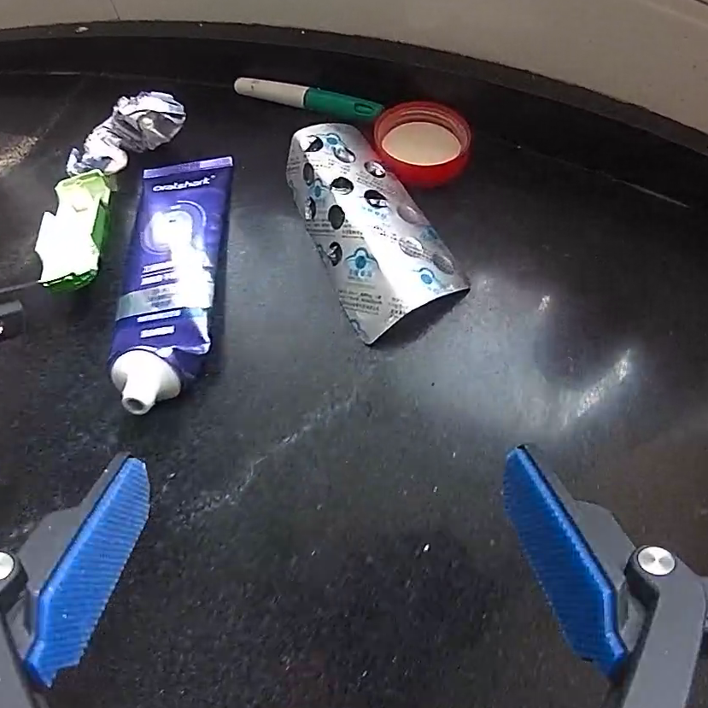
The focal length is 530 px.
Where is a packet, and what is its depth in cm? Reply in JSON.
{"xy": [377, 231], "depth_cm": 22.7}
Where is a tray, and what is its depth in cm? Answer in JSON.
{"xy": [77, 236], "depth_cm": 24.5}
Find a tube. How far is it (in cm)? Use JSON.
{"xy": [171, 274], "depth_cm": 23.9}
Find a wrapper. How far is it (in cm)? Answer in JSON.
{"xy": [137, 125], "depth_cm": 26.5}
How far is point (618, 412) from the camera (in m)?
0.199
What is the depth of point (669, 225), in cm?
23.6
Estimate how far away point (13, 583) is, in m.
0.065
